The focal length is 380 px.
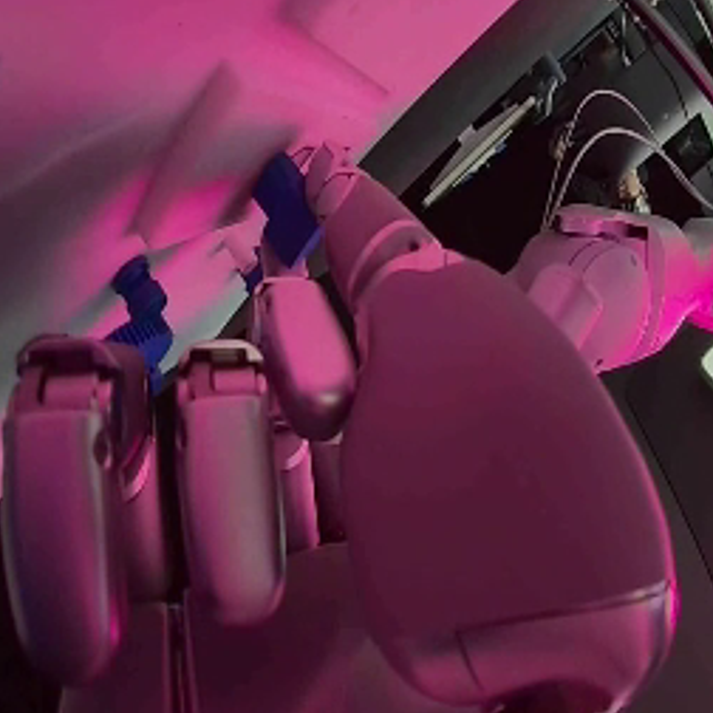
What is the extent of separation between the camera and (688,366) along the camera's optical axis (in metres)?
1.897

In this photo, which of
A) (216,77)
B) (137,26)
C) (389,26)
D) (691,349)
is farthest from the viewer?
(691,349)

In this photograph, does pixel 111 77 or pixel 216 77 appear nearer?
pixel 111 77

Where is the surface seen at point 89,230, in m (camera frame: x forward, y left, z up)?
(0.081, 0.068, 0.024)

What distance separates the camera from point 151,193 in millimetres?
91

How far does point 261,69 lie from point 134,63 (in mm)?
36

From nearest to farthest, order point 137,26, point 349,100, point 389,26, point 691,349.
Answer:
point 137,26 < point 389,26 < point 349,100 < point 691,349

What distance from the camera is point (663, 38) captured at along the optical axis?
37.4 cm

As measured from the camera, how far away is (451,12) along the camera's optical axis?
0.117m

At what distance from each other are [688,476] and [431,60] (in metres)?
2.157

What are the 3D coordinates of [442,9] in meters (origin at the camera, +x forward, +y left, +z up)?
(0.111, -0.030, 0.099)

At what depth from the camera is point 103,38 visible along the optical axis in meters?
0.046

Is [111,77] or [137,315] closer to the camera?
[111,77]

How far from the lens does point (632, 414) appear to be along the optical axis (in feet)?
6.737

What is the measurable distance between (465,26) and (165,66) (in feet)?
0.460

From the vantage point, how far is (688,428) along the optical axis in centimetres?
162.0

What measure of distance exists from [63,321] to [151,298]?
3.0cm

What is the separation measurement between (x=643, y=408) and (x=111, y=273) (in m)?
2.694

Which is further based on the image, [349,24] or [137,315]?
[137,315]

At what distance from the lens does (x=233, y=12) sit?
6.3 centimetres

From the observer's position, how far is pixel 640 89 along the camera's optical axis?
95.2 centimetres

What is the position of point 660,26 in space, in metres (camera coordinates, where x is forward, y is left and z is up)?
(0.366, -0.452, 0.385)

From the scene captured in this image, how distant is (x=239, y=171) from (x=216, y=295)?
5.04 inches
